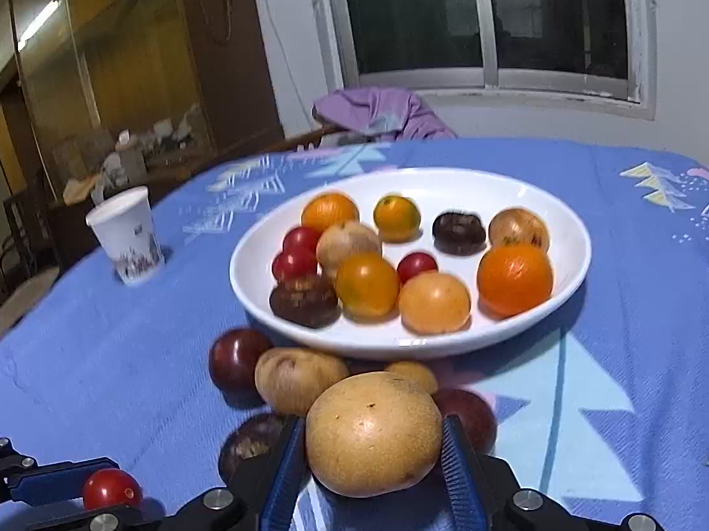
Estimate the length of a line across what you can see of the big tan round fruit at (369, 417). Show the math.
Actual size ≈ 3.7 cm
Endpoints: (361, 374), (385, 493)
Size in pixels = √((385 - 361)² + (493 - 374)²) = 121 px
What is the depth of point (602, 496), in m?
0.139
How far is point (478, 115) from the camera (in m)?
1.183
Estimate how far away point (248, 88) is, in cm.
116.9
